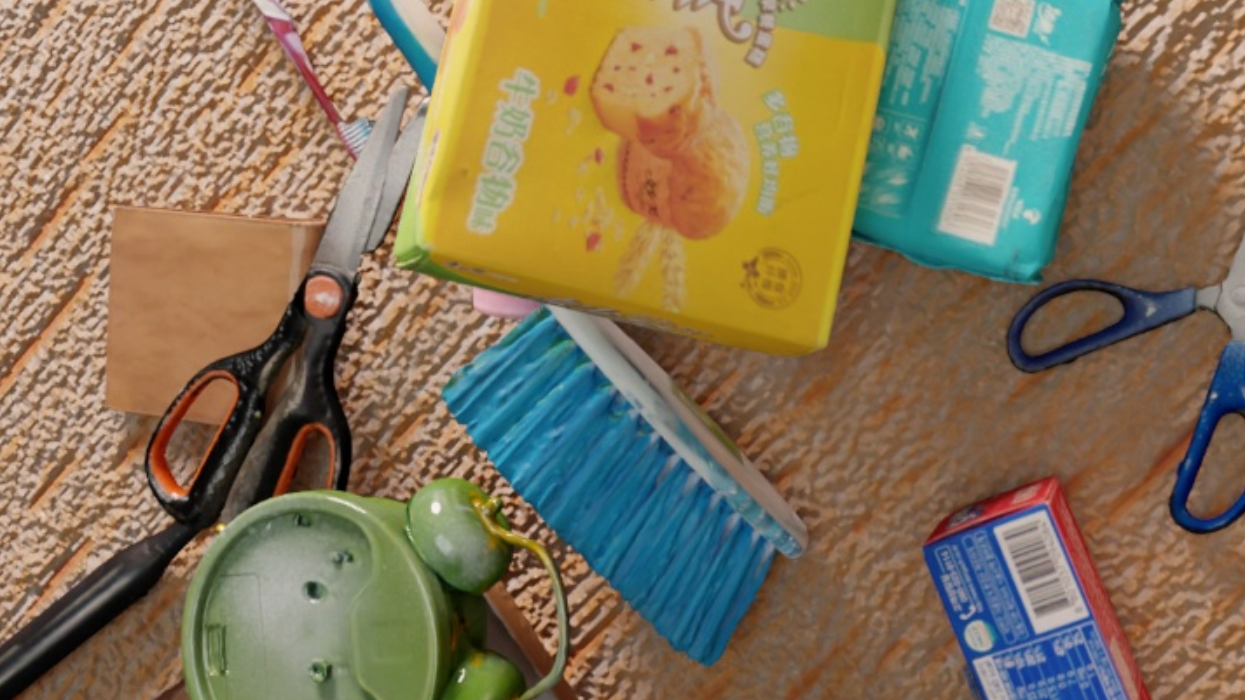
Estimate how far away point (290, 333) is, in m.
0.704
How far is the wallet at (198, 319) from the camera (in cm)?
75.2
